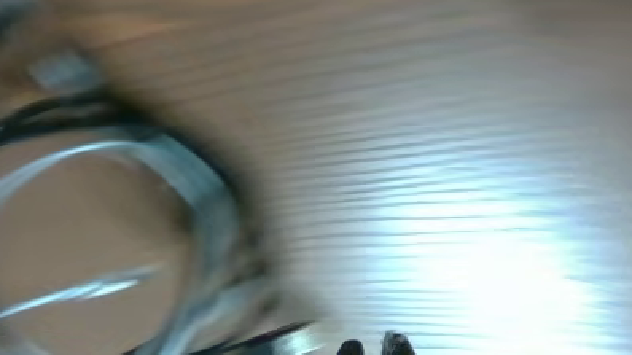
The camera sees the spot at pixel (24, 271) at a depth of 28 cm.
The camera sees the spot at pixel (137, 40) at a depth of 20 cm.
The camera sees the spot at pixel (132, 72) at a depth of 21 cm.
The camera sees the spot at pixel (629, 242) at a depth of 16 cm.
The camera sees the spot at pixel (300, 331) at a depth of 23 cm.
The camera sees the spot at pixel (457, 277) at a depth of 19 cm.
